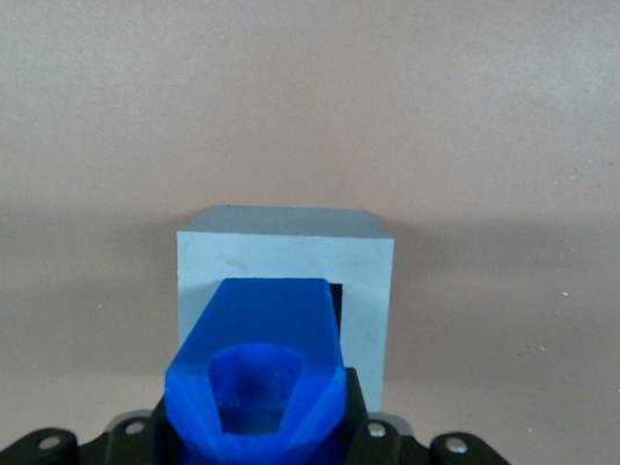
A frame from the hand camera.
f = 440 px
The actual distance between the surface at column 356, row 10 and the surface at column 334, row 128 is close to 6.4 centimetres.
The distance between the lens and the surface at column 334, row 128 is 25.1 centimetres.
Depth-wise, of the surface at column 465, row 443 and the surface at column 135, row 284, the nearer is the surface at column 465, row 443.
